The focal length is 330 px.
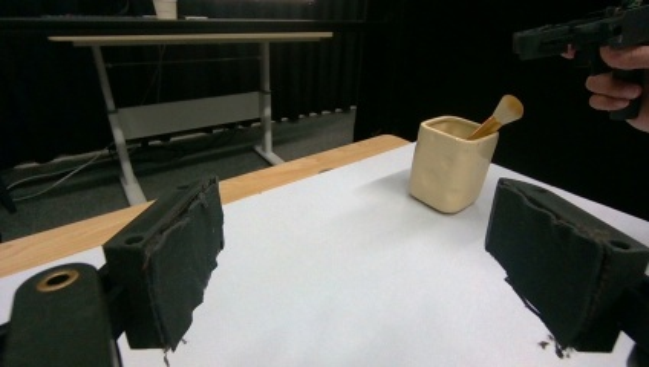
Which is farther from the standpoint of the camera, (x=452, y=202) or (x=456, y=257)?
(x=452, y=202)

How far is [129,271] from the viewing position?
61mm

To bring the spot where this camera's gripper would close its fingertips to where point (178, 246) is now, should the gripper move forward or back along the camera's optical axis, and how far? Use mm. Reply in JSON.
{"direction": "back", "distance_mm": 42}

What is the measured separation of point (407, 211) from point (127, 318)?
0.424 metres

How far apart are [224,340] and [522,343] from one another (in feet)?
0.839

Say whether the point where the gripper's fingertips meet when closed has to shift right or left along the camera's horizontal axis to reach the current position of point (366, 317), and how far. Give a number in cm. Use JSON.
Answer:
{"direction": "right", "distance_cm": 2.8}

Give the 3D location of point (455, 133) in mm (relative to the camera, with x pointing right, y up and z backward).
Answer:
(190, 73, -482)

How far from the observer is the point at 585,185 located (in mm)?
866

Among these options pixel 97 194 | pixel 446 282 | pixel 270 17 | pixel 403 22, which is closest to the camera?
pixel 446 282

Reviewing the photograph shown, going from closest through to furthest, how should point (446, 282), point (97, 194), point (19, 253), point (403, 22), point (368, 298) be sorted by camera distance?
point (368, 298)
point (446, 282)
point (19, 253)
point (403, 22)
point (97, 194)

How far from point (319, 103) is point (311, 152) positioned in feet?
2.415

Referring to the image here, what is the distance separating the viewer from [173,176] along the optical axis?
1.800 m

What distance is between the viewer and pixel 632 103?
0.337m

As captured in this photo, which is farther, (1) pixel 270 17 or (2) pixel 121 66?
(1) pixel 270 17

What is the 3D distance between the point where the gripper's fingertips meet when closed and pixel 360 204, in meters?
0.357

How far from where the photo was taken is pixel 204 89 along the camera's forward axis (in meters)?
2.026

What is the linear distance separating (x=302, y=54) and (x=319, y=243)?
2313 mm

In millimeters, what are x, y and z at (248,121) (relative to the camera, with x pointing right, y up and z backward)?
(-560, 462, -2448)

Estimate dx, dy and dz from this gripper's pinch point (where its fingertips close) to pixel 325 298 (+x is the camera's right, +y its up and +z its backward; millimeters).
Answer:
(-9, -102, -204)

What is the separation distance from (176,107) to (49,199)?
2.367ft

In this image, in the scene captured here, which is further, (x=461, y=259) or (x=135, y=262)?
(x=461, y=259)

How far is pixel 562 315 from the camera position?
0.073 metres

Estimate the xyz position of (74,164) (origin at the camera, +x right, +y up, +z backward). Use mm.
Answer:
(-1412, 112, -1858)

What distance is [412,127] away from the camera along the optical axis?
1407 mm

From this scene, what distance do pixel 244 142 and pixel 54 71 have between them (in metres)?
1.055

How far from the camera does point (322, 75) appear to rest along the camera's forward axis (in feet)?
8.704

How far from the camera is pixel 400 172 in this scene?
56.5 cm
